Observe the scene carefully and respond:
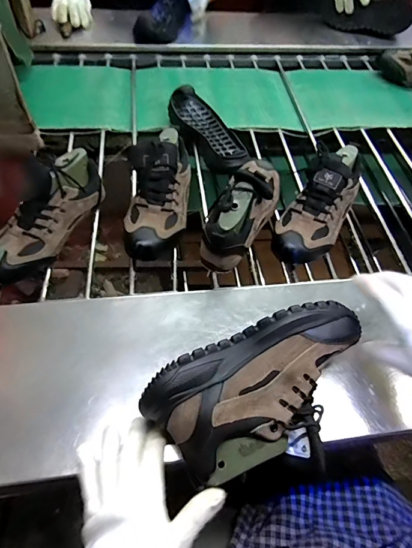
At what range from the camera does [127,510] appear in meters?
0.359

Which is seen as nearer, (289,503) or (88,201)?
(289,503)

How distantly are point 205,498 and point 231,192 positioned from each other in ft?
1.355

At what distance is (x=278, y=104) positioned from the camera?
94.3cm

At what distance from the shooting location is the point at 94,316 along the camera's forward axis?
1.736 feet

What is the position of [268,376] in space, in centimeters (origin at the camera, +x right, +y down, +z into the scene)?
(6.9, 11.4, 40.9)

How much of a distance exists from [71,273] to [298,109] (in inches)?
27.36

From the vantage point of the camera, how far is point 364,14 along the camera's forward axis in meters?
1.097

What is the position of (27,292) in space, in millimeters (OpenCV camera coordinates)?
(-385, 41, 796)

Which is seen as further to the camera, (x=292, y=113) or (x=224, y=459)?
(x=292, y=113)

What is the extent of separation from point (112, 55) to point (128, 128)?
13.07 inches

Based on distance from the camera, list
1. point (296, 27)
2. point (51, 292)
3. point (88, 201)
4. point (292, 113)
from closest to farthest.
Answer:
1. point (88, 201)
2. point (51, 292)
3. point (292, 113)
4. point (296, 27)

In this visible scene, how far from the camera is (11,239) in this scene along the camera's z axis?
57.5cm

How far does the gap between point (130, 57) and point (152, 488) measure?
3.446 feet

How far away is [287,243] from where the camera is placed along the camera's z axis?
0.604m

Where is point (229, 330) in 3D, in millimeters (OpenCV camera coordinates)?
(33, 81, 534)

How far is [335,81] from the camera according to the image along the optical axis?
100.9 cm

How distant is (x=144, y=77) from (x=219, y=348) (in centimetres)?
84.0

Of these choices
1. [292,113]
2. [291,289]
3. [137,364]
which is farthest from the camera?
[292,113]

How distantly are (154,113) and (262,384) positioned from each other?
2.323ft

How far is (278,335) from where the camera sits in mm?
423

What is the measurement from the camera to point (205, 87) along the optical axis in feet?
3.122

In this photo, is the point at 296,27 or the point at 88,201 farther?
the point at 296,27
